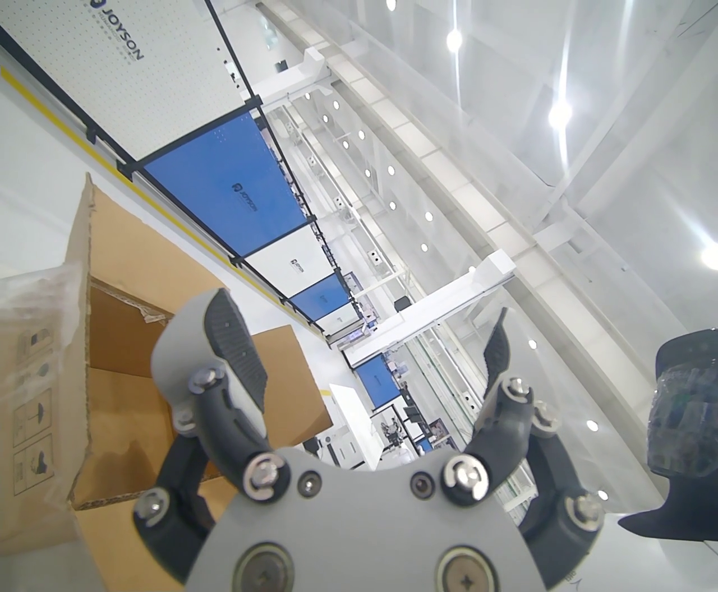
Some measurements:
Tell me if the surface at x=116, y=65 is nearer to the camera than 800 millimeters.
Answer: no
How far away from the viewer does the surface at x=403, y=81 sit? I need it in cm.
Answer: I'd estimate 573.7 centimeters.
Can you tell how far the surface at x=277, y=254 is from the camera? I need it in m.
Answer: 3.489 meters from the camera.
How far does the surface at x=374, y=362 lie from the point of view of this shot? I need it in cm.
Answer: Depth: 676.2 centimeters.
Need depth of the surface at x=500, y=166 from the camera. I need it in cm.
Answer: It's 499.5 centimeters away.
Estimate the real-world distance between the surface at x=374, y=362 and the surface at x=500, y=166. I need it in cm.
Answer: They're about 506.9 centimeters apart.
